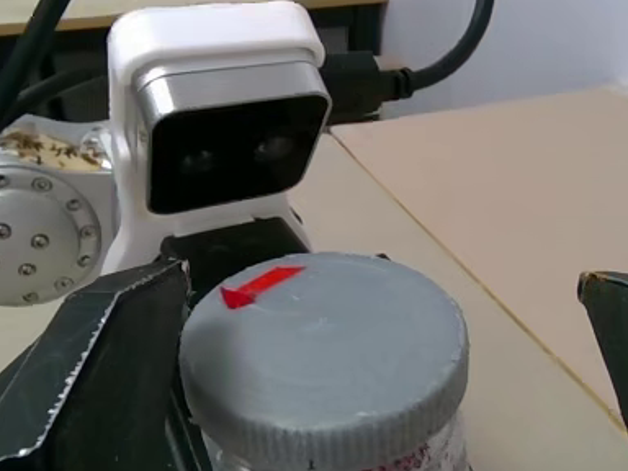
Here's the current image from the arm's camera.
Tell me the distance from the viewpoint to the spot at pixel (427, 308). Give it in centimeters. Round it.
Somewhere near 11 cm.

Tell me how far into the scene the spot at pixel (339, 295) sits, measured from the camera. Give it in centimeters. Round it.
12 cm from the camera.

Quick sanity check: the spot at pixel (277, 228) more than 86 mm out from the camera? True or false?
True.

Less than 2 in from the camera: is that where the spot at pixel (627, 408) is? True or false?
False.

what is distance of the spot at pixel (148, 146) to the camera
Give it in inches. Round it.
Somewhere near 5 in.

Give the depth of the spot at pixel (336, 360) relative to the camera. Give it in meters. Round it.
Around 0.10 m.

